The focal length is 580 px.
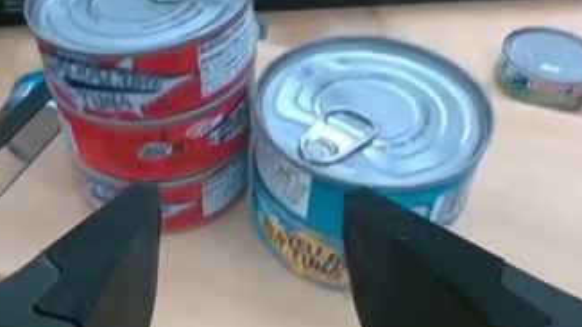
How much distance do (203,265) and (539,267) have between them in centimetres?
13.5

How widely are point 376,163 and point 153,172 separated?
8.3cm

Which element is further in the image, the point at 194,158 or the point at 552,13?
the point at 552,13

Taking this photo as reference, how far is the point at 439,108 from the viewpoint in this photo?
22.0 centimetres

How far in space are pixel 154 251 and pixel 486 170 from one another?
22.4 cm

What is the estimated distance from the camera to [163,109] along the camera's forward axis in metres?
0.195

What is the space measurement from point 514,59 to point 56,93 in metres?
0.450

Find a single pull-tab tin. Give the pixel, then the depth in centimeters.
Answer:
(552, 61), 54.6 centimeters

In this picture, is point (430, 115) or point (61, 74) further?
point (430, 115)

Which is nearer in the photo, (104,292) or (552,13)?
(104,292)

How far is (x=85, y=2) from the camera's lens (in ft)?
0.651

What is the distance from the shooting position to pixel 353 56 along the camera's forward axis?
0.777ft

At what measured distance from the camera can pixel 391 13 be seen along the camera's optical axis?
647mm

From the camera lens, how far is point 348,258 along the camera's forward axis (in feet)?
0.350

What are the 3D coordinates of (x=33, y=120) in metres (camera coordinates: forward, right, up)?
(0.262, -0.124, 0.020)

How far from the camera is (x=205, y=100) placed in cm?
20.2

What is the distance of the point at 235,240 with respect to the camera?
248mm

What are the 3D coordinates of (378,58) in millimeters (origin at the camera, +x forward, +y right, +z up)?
(237, 34, 43)
